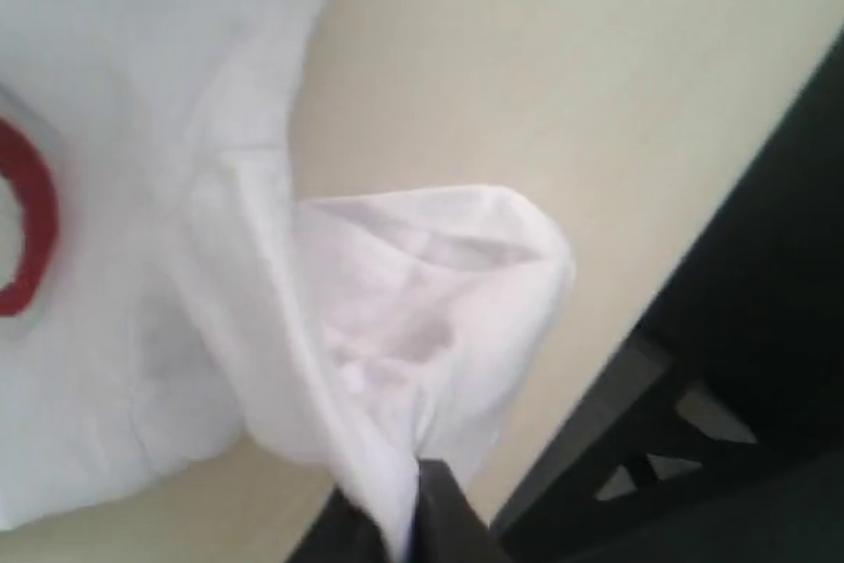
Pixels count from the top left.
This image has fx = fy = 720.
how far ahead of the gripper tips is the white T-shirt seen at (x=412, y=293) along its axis 5in
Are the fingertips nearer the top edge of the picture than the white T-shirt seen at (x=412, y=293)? no
